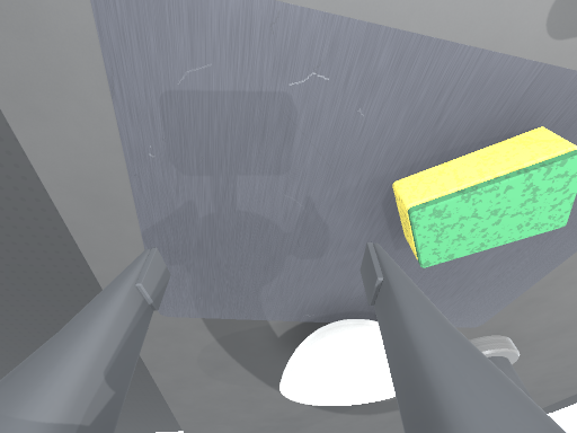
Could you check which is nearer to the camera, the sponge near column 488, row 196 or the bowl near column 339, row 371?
The sponge sits closer.
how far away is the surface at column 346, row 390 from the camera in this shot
The surface at column 346, row 390 sits about 36.8 centimeters away.
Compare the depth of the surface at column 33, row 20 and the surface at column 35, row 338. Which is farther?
The surface at column 35, row 338 is deeper.
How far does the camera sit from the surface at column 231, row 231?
21.7 centimeters or so.
